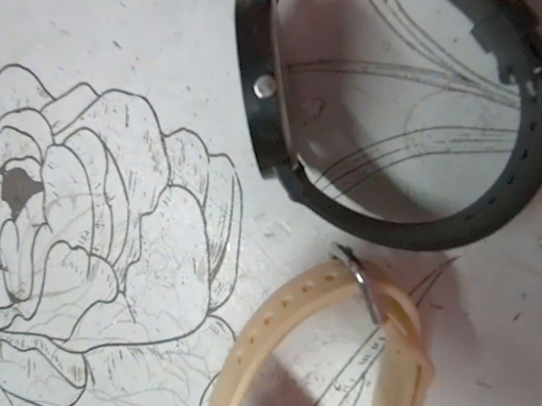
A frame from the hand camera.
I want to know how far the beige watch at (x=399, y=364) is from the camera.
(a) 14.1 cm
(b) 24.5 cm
a
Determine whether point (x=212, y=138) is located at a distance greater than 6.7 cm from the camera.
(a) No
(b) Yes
b
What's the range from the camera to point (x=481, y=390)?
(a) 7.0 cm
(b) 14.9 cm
b
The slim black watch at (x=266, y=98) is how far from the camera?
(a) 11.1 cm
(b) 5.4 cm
a
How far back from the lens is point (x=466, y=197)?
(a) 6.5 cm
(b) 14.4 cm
b
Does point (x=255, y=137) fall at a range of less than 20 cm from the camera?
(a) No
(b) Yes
b
